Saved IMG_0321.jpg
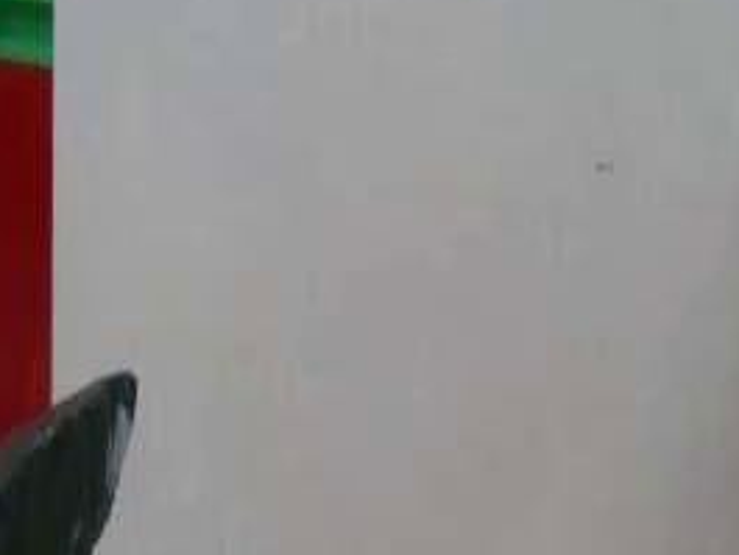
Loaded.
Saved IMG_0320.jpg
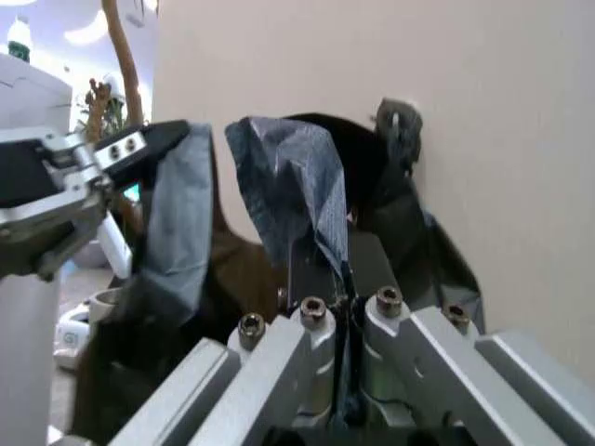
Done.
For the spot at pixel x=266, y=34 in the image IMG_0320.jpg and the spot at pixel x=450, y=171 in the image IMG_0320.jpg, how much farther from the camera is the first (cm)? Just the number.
14.5
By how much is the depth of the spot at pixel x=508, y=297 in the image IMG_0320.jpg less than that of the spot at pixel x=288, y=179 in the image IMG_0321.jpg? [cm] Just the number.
8.7
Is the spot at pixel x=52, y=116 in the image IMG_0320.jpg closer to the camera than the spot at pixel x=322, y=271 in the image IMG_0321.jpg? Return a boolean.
False
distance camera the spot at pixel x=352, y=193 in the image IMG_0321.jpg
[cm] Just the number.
45.3
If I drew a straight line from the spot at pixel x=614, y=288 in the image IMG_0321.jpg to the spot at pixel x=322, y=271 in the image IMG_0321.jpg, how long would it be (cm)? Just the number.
14.5
